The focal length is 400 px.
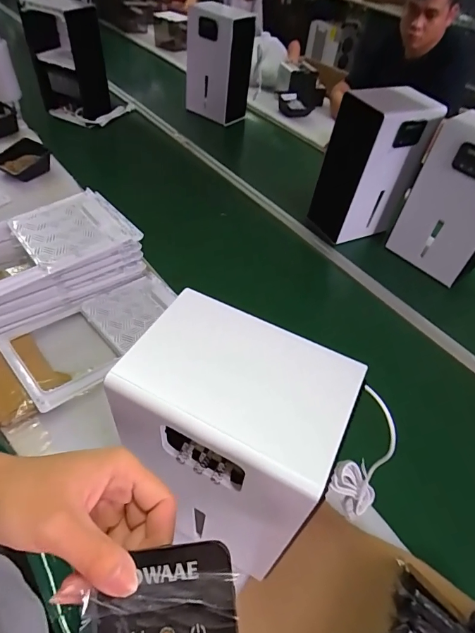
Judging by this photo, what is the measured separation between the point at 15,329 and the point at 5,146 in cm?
75.0

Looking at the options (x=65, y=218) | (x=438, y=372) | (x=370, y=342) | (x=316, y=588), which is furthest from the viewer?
(x=370, y=342)

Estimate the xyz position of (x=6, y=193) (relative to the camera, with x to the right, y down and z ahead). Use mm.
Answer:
(-648, -345, 1111)

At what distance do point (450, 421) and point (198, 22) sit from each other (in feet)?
5.087

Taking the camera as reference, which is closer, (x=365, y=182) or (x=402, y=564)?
(x=402, y=564)

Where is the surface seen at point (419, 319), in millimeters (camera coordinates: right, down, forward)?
(454, 8, 985)

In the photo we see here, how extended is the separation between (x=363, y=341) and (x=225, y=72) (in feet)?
3.849

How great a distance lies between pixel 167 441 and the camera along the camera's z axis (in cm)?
37.5

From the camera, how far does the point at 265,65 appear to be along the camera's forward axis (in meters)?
1.715

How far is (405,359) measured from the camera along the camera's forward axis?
3.260 ft

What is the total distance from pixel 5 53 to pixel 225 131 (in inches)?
32.86

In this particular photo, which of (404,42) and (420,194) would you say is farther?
(404,42)

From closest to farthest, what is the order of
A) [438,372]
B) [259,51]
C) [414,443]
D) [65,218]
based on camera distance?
[414,443] → [65,218] → [438,372] → [259,51]

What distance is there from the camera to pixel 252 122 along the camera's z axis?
5.485ft

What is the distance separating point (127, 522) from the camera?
10.91 inches

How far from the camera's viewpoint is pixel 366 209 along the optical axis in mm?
1055

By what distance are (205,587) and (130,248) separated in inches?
27.72

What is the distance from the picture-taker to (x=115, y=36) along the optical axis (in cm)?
234.1

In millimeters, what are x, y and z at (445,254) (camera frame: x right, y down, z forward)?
(532, -159, 1010)

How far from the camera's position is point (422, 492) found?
0.647 metres

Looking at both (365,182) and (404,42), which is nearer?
(365,182)

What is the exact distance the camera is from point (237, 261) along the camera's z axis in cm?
130.2

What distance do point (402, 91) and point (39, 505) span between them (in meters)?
1.078
